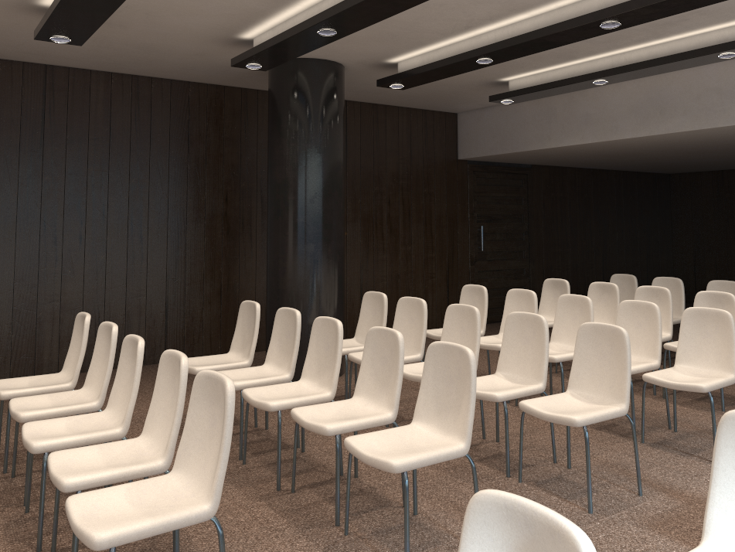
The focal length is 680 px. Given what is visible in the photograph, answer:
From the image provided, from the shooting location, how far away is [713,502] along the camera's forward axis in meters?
2.30

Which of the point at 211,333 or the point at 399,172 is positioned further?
the point at 399,172

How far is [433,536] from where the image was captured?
3.49 m

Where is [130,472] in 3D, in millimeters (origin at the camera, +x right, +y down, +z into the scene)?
(-996, 812, 3036)

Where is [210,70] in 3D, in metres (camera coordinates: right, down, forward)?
(-1.69, -2.19, 7.05)

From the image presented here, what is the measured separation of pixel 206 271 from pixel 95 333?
52.0 inches

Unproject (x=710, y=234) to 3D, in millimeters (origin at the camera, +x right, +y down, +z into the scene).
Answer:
(6302, -752, 12382)

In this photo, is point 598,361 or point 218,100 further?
point 218,100

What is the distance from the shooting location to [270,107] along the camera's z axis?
675 cm

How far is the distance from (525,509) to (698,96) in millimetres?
6516

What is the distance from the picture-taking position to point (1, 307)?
6.76 meters

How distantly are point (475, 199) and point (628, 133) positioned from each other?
9.93 feet

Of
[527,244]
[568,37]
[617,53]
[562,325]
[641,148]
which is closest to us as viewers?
[568,37]

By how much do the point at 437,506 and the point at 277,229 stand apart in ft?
11.6

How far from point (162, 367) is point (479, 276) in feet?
24.3

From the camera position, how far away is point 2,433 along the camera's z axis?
5.21m

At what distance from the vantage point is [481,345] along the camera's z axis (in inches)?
239

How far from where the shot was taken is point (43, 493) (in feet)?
11.1

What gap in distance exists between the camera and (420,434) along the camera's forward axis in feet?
11.5

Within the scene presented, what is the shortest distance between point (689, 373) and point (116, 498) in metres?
3.80

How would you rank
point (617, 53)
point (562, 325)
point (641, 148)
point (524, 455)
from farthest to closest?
point (641, 148)
point (617, 53)
point (562, 325)
point (524, 455)

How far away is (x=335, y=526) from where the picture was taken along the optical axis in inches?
142

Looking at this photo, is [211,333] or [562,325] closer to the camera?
[562,325]
